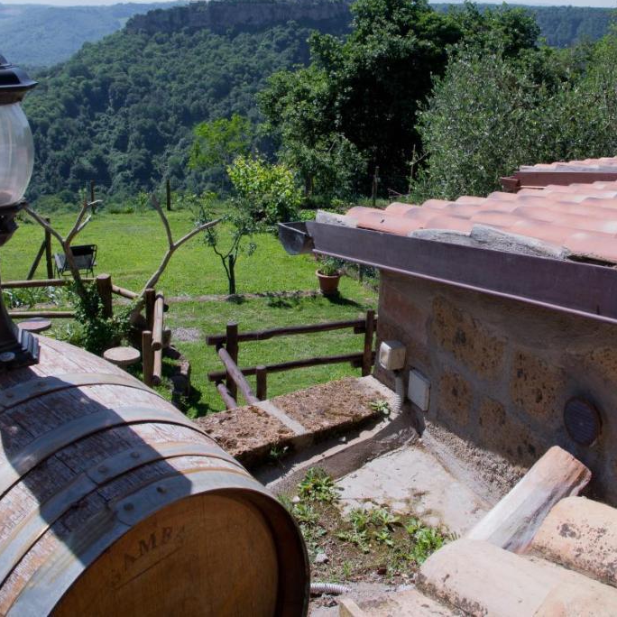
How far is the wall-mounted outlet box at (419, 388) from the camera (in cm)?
337.3
